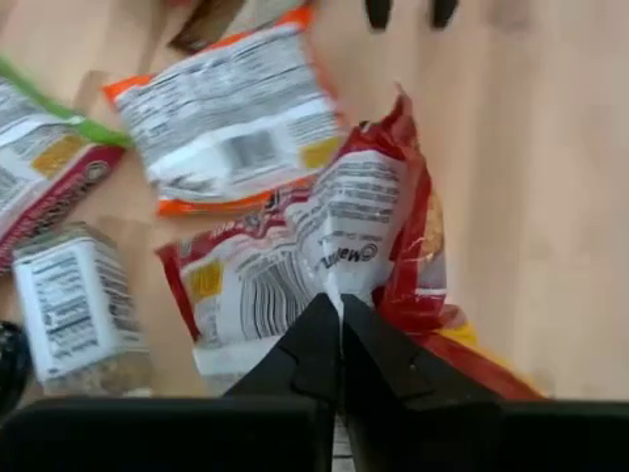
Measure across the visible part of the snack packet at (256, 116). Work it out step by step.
Actual size: about 11.7 cm
Endpoints: (143, 162), (327, 88)
Apparent size = sqrt((327 - 143)^2 + (162 - 88)^2) = 198 px
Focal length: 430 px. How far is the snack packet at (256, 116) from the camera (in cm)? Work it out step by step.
Distance from the camera = focal length * actual size / apparent size = 430 * 11.7 / 198 = 25.4 cm
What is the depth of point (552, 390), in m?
0.232
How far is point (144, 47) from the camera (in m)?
0.301
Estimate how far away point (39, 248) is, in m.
0.221
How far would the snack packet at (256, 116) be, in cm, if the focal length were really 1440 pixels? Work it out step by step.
Distance from the camera = focal length * actual size / apparent size = 1440 * 11.7 / 198 = 85.1 cm
